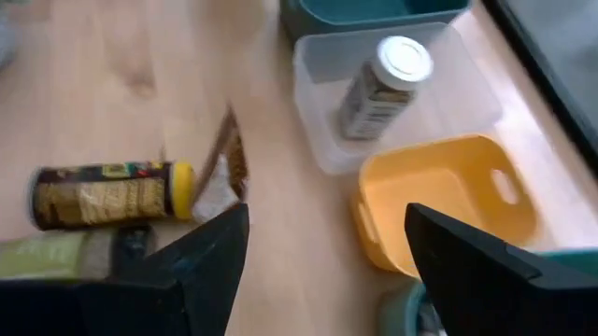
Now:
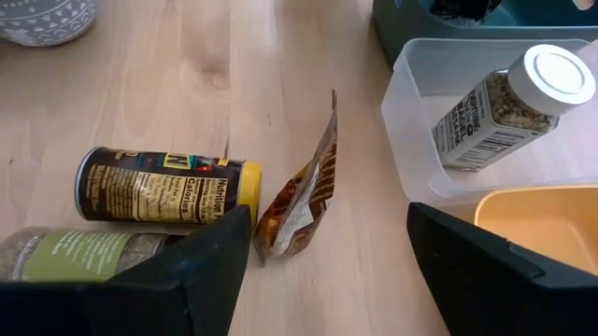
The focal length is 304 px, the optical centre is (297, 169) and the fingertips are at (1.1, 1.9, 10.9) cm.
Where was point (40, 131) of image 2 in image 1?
out of view
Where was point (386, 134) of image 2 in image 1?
[300, 118]
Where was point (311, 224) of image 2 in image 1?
[236, 200]
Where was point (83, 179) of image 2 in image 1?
[34, 198]
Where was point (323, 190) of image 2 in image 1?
[238, 173]
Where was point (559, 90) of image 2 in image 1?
[404, 72]
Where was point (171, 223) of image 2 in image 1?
[119, 221]
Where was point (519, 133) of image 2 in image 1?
[390, 106]
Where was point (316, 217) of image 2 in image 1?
[239, 194]
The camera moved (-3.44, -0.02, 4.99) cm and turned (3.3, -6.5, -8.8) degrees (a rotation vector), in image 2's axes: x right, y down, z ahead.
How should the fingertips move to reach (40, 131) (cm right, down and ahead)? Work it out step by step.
In image 1: out of view, so can't triangulate
Estimated depth ~ 23.8 cm
Right of the camera ~ -20.4 cm
Down from the camera ~ -3.0 cm
Offset = (right, down, depth) - fingertips = (-20.4, -3.0, 23.8) - (1.1, 1.9, 10.9) = (-21.5, -4.9, 12.9) cm
Between the fingers? no
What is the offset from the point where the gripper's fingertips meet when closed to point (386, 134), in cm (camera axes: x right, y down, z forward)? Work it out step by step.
In image 1: (300, 118)
Lens distortion: small
Without the rotation = (300, 118) rotated by (-3.3, 6.5, 8.8) degrees = (341, 139)
Parallax in x = 341 - 386 = -45 px
Pixels from centre = 341 - 297 = 44 px
Depth = (focal length * move right - pixels from centre * move ahead) / parallax = (304 * (-3.44) - 44 * 4.99) / (-45) = (-1045.76 - 219.56) / (-45) = -1265.32 / (-45) = 28.1 cm
Right of the camera = (x - centre x) * depth / focal length = (386 - 297) * 28.1 / 304 = 8.2 cm
Down from the camera = (y - centre y) * depth / focal length = (134 - 169) * 28.1 / 304 = -3.2 cm
Offset = (right, down, depth) - fingertips = (8.2, -3.2, 28.1) - (1.1, 1.9, 10.9) = (7.1, -5.1, 17.2) cm
Between the fingers? no
